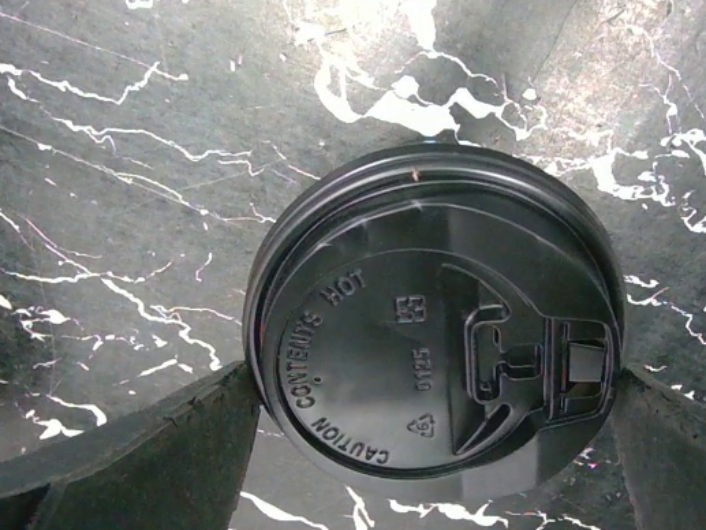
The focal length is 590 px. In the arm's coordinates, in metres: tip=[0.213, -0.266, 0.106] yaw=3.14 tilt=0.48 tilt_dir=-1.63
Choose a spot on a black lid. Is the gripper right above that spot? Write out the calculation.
Black lid: at (434, 305)
Going straight down, the gripper lands at: (433, 375)
Gap right in the image ≈ 0.000 m
Gap up in the image ≈ 0.027 m
Image right, in the arm's axes = (cos(yaw), sin(yaw)) = (cos(3.14), sin(3.14)) = (-1.000, 0.002)
Image up, in the arm's axes = (-sin(yaw), cos(yaw)) = (-0.002, -1.000)
Move = gap right × image right + gap up × image up = 0.000 × (-1.000, 0.002) + 0.027 × (-0.002, -1.000) = (0.000, -0.027) m
New position = tip + move = (0.213, -0.266) + (0.000, -0.027) = (0.213, -0.293) m
Distance to move = √(0.000² + (-0.027)²) = 0.027 m
Lined up (within 0.02 m)? 0.027 ≥ 0.02, so no
